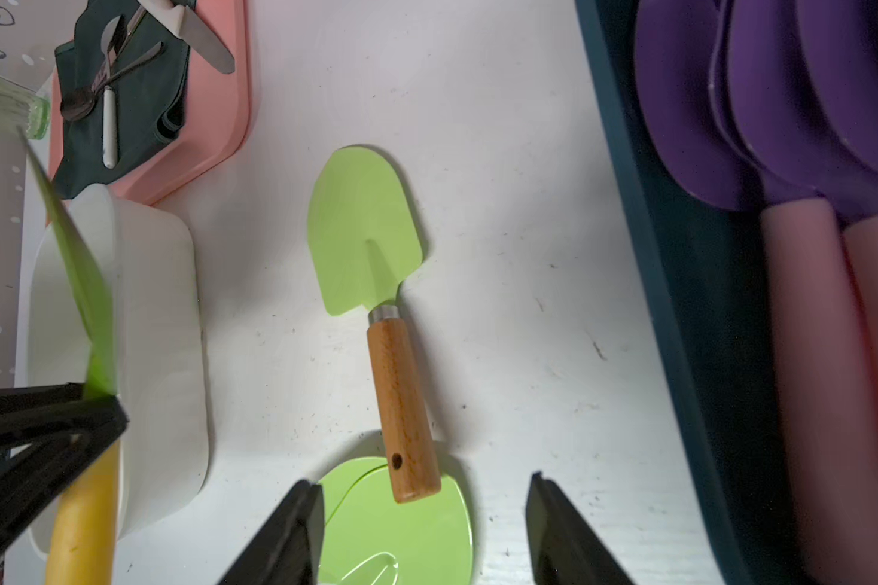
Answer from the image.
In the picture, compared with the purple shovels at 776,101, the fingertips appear lower.
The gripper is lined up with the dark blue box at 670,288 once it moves 3 in right and 1 in up.
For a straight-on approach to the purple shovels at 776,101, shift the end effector 4 in right and 3 in up.
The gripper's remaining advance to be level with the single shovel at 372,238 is 6 in.
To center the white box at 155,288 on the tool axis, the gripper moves 8 in left and 2 in down.
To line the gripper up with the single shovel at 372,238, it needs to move 1 in left.
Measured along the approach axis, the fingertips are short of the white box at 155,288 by 7 in.
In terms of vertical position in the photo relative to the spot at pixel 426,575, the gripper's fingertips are further up.
